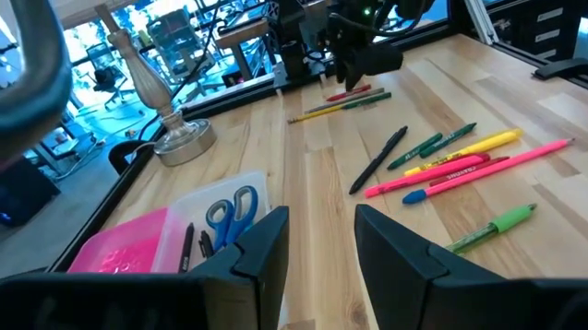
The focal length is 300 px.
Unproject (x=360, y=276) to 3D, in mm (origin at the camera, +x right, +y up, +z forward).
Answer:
(60, -100, 267)

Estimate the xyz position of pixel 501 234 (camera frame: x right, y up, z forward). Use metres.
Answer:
(0.178, -0.060, 0.252)

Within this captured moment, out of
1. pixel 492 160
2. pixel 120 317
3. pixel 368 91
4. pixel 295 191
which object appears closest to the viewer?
pixel 120 317

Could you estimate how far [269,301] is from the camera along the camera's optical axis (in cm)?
6.9

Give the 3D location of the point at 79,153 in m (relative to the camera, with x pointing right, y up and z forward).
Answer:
(-2.512, 0.135, 3.497)

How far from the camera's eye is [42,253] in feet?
6.959

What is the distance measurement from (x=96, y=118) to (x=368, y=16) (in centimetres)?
412.1

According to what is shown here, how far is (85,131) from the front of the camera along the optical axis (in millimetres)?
3548

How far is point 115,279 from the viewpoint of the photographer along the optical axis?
0.034 meters

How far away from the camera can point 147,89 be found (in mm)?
546

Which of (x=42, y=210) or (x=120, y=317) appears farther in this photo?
(x=42, y=210)

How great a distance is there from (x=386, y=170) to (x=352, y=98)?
23.6 centimetres

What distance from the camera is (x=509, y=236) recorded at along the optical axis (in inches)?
9.77

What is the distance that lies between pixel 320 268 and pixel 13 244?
3135mm

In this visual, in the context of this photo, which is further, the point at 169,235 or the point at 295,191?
the point at 295,191

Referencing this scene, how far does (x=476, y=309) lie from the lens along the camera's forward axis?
0.146 feet

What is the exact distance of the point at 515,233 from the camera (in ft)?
0.815

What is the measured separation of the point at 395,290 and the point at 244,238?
4.0 centimetres

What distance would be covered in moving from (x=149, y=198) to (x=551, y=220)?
1.775ft

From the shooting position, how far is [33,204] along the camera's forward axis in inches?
106.94

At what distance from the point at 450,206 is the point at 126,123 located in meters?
3.957

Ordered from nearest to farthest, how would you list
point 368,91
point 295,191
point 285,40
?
point 295,191
point 368,91
point 285,40
